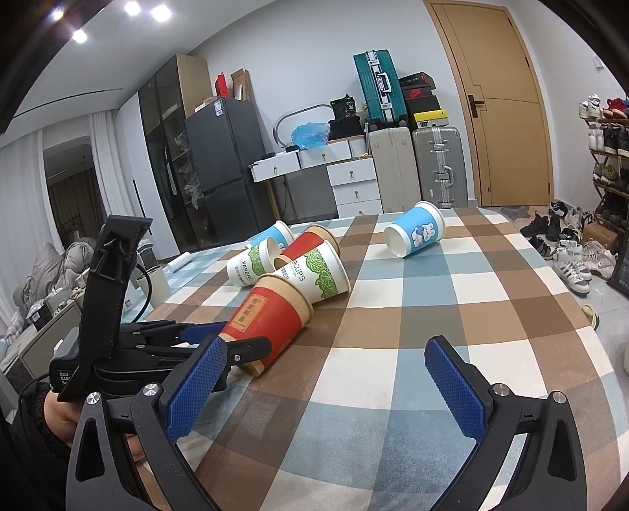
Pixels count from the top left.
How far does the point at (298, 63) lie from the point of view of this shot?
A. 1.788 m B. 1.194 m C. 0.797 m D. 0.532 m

A

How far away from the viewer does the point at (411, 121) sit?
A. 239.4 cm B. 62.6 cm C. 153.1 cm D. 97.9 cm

C

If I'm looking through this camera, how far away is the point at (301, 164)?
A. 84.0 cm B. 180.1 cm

B

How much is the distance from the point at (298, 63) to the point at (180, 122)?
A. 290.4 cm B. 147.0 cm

B

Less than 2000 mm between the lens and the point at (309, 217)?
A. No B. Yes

A

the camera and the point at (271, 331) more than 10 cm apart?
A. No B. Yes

B

